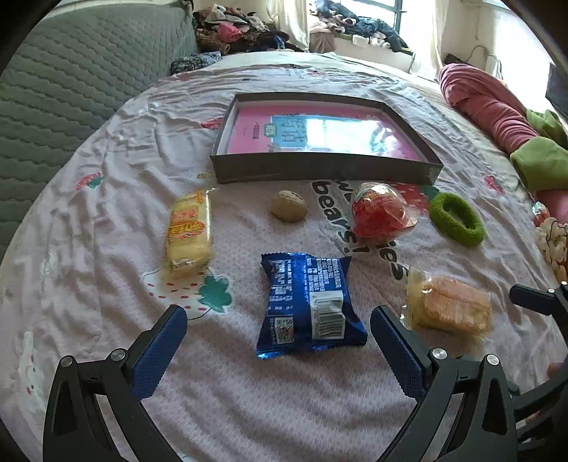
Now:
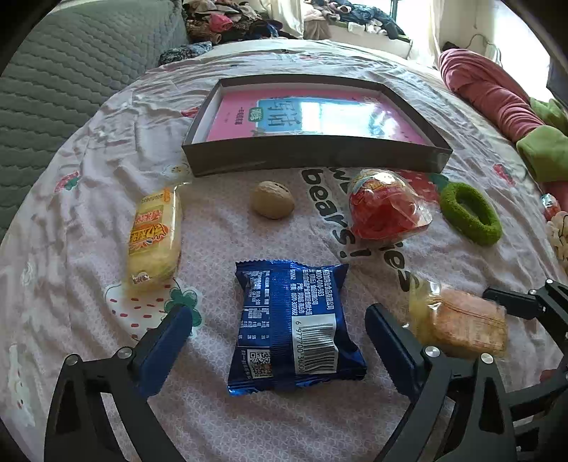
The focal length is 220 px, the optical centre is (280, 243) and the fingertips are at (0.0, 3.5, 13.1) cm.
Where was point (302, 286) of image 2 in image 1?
[317, 270]
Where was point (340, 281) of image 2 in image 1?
[345, 269]
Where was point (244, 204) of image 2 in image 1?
[265, 209]
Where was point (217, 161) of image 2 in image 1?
[239, 172]
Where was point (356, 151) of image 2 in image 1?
[358, 167]
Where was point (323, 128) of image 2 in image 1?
[330, 144]
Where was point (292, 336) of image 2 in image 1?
[310, 306]
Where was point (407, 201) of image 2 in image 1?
[397, 207]
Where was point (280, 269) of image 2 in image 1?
[299, 258]
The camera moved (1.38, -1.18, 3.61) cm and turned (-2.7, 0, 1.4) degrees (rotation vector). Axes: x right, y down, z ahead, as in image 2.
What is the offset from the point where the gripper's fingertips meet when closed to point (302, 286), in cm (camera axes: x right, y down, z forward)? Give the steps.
Same point in image 1: (317, 270)
Lens distortion: small
With the camera's turn undone = (317, 270) rotated by (2.7, 0, -1.4) degrees = (317, 259)
Parallax in y = 259 − 286 = -27 px
Pixels from centre = 259 − 243 = 16 px
Depth = (focal length × move down − pixels from centre × move ahead) ÷ parallax = (220 × (-1.18) − 16 × 3.61) ÷ (-27) = (-259.6 − 57.76) ÷ (-27) = -317.36 ÷ (-27) = 11.8 cm
Right of the camera = (x − centre x) × depth ÷ focal length = (302 − 280) × 11.8 ÷ 220 = 1.2 cm
Down from the camera = (y − centre y) × depth ÷ focal length = (286 − 243) × 11.8 ÷ 220 = 2.3 cm
Offset = (right, down, depth) − fingertips = (1.2, 2.3, 11.8) − (0.0, 3.5, 13.1) = (1.2, -1.2, -1.3) cm
Between the fingers? maybe
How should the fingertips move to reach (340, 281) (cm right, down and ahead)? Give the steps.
Same point in image 1: (345, 269)
Lens distortion: small
With the camera's turn undone = (345, 269) rotated by (2.7, 0, -1.4) degrees = (345, 257)
Parallax in y = 257 − 281 = -24 px
Pixels from centre = 257 − 243 = 14 px
Depth = (focal length × move down − pixels from centre × move ahead) ÷ parallax = (220 × (-1.18) − 14 × 3.61) ÷ (-24) = (-259.6 − 50.54) ÷ (-24) = -310.14 ÷ (-24) = 12.9 cm
Right of the camera = (x − centre x) × depth ÷ focal length = (340 − 280) × 12.9 ÷ 220 = 3.5 cm
Down from the camera = (y − centre y) × depth ÷ focal length = (281 − 243) × 12.9 ÷ 220 = 2.2 cm
Offset = (right, down, depth) − fingertips = (3.5, 2.2, 12.9) − (0.0, 3.5, 13.1) = (3.5, -1.3, -0.2) cm
Between the fingers? maybe
